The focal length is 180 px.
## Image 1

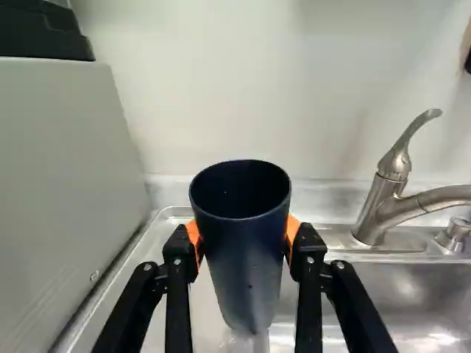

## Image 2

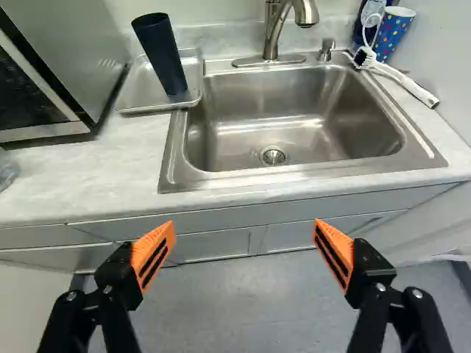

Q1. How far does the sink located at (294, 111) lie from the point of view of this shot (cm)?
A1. 72.5 centimeters

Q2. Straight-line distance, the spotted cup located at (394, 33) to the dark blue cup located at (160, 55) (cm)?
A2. 67.3 centimeters

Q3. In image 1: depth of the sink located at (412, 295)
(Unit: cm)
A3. 34.5 centimeters

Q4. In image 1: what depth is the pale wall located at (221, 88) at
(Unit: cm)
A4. 34.9 centimeters

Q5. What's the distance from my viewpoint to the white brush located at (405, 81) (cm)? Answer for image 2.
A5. 51.3 centimeters

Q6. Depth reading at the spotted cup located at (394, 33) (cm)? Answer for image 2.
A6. 50.6 centimeters

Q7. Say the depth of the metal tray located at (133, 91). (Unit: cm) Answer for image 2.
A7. 53.8 centimeters

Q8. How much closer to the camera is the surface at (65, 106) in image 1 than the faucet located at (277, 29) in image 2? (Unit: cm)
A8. 29.1 centimeters

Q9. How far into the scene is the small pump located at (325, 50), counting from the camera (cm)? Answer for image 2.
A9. 59.5 centimeters

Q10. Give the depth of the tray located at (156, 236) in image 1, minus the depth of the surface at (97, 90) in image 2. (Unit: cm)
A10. -6.3 centimeters

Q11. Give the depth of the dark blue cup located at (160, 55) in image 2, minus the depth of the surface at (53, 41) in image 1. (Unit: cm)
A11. 22.5 centimeters

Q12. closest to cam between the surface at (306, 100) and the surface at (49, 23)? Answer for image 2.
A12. the surface at (49, 23)

